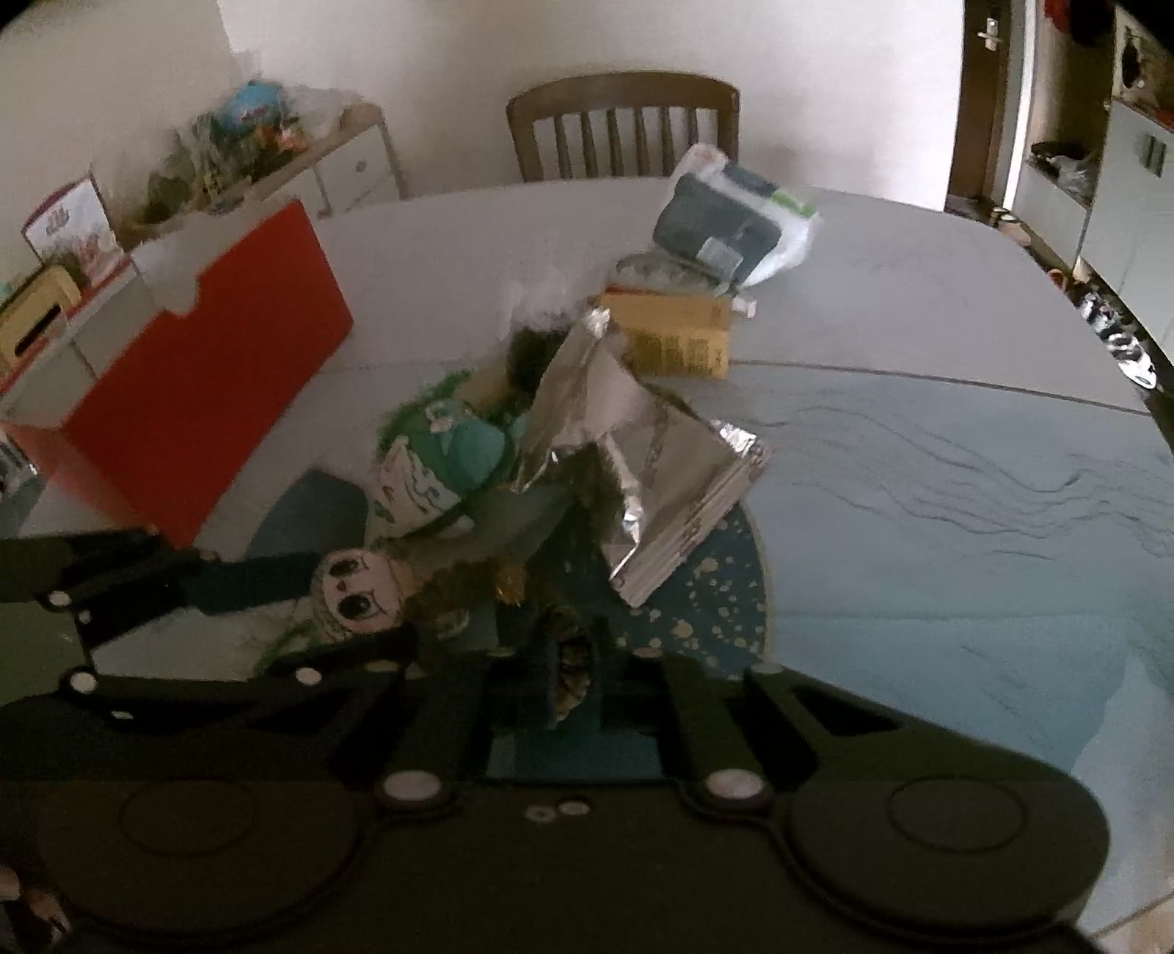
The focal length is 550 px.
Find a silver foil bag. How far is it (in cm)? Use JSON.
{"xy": [658, 475], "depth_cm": 20.0}
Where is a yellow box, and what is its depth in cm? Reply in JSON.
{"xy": [674, 332], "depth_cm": 24.9}
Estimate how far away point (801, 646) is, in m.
0.177
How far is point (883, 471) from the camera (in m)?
0.218
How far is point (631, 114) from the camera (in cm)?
87.5
